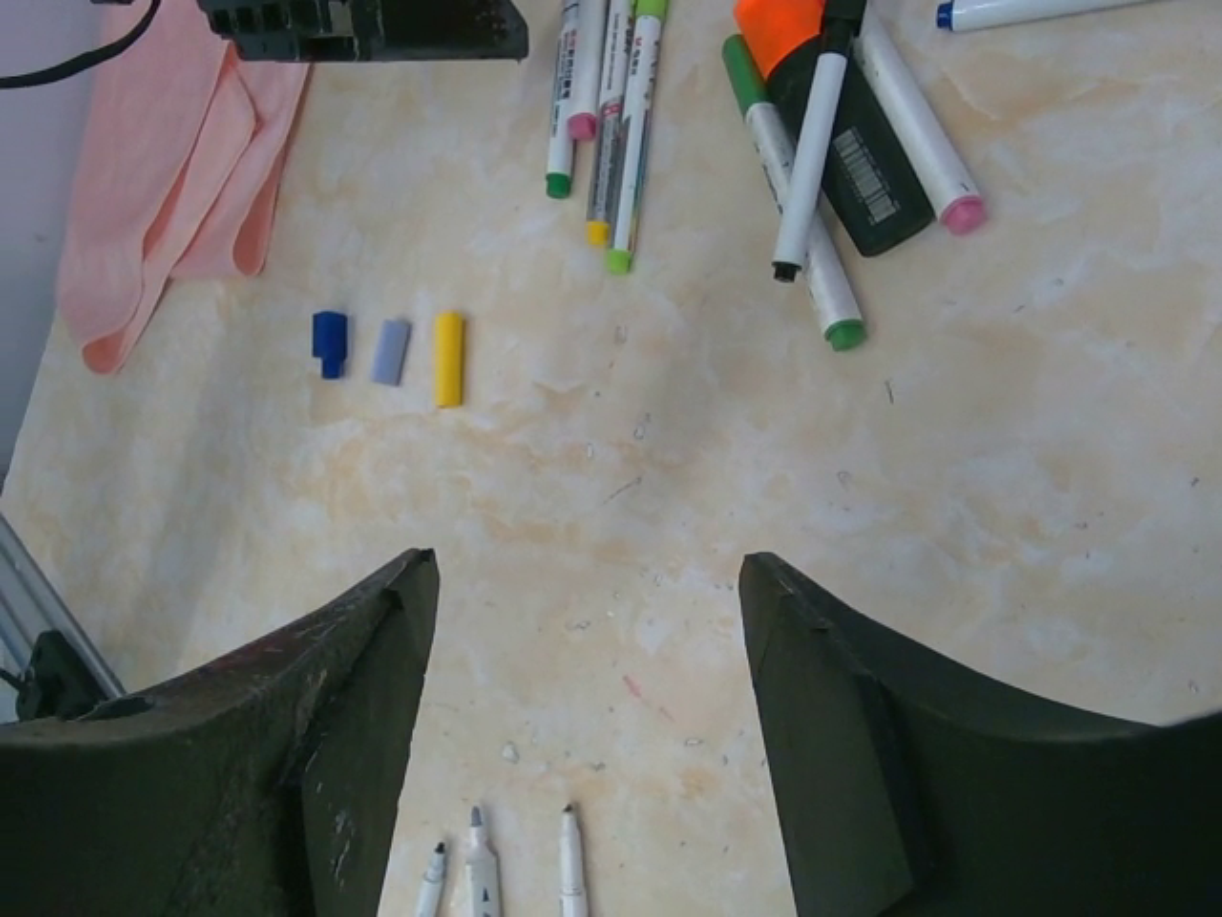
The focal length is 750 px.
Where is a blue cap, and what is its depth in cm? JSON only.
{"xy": [329, 323], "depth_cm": 37.3}
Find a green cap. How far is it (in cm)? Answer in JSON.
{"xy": [739, 65], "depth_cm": 26.5}
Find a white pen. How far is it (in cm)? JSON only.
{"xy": [575, 877], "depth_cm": 28.5}
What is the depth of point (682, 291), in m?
0.28
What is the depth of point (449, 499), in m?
0.34
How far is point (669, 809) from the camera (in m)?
0.27
